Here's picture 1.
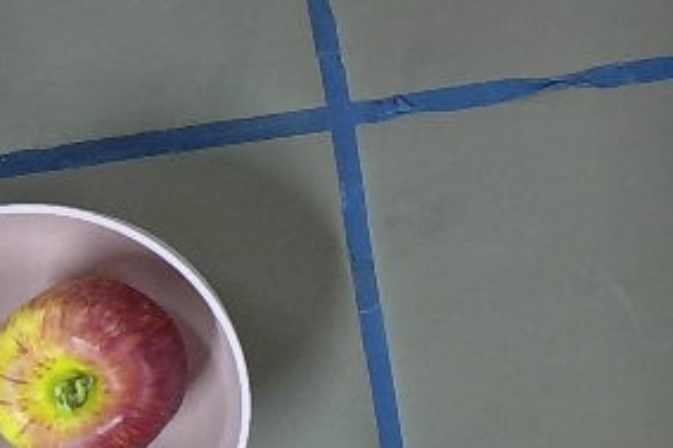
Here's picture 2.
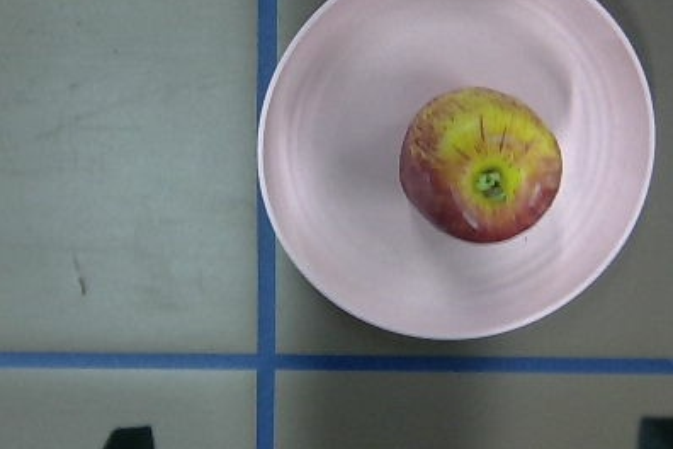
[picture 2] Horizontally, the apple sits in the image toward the right.
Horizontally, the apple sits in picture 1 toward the left.
